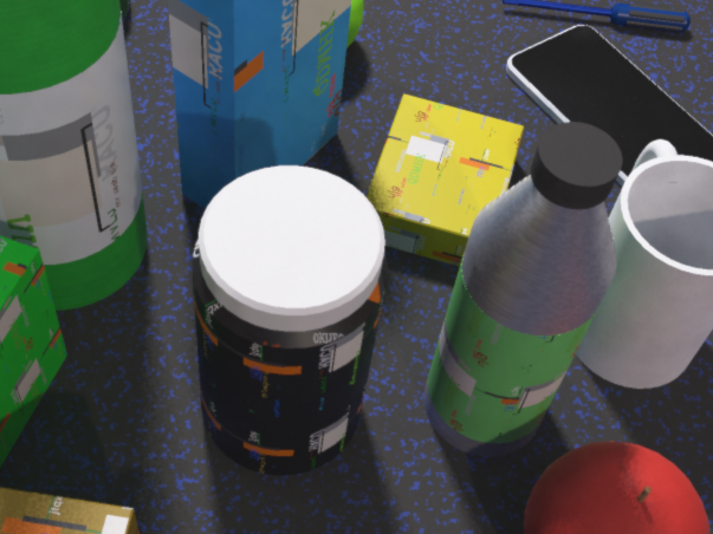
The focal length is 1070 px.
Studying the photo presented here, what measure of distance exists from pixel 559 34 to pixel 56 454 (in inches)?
15.71

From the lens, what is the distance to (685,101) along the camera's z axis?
2.183 feet

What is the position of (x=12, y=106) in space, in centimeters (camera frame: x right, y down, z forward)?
(-13.5, -6.3, 42.0)

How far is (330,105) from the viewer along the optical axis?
594mm

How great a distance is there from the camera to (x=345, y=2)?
539 millimetres

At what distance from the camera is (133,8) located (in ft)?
2.198

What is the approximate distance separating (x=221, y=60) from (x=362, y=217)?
0.119 m

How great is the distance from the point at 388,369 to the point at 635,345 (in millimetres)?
121

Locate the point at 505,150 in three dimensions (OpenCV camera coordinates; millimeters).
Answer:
(82, -64, 591)

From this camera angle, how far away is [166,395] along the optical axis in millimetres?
518

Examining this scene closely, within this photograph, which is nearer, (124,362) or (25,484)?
(25,484)

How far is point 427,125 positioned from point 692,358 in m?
0.188

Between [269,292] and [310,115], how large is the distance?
0.210 m

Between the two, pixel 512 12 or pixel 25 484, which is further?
pixel 512 12

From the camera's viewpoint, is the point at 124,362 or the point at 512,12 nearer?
the point at 124,362

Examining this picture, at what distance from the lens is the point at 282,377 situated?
16.45 inches

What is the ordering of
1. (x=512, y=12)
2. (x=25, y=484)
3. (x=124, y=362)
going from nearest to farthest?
(x=25, y=484), (x=124, y=362), (x=512, y=12)

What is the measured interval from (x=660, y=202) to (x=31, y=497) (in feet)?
1.046

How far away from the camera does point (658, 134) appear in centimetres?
63.6

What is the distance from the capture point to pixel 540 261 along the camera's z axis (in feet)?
1.306

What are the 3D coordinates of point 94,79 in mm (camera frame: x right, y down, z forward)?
(-106, -76, 433)

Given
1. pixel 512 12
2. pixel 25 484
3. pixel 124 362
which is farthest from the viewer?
pixel 512 12

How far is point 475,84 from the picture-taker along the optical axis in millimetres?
658
